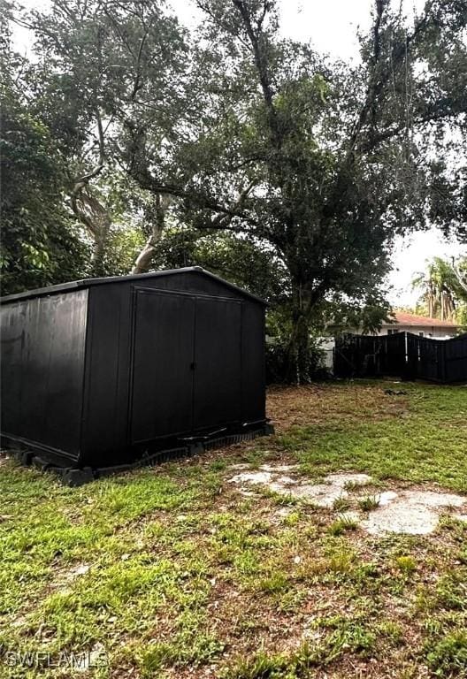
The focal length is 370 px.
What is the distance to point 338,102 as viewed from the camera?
8016 millimetres

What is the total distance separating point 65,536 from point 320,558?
4.74 ft

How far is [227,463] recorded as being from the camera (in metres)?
3.62

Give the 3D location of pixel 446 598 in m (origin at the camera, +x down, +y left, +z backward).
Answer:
(1.10, -0.90, -1.56)

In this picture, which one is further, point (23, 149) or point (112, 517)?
point (23, 149)

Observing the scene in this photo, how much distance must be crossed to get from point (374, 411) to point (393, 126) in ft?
21.0

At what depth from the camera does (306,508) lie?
8.25 ft

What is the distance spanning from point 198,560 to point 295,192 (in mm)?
7484

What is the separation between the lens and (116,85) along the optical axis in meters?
7.78

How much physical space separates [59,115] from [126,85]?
5.13ft

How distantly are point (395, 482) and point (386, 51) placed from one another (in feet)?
27.6

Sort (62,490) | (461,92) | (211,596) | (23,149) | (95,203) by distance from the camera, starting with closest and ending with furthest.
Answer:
(211,596) → (62,490) → (23,149) → (461,92) → (95,203)

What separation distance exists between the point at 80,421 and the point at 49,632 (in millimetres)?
1864

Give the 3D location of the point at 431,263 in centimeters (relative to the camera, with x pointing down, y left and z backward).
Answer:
(-456, -1177, -2195)

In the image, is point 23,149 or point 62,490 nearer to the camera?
point 62,490

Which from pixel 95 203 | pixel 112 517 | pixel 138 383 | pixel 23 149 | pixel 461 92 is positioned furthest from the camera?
pixel 95 203

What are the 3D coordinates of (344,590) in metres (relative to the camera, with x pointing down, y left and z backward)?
(1.11, -0.49, -1.63)

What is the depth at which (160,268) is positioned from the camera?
430 inches

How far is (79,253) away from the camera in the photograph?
28.9 ft

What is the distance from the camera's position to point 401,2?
7.20 meters

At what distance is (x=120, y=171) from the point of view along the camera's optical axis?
9.98 metres

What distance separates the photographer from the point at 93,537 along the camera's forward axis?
2137mm

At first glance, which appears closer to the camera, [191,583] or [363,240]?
[191,583]
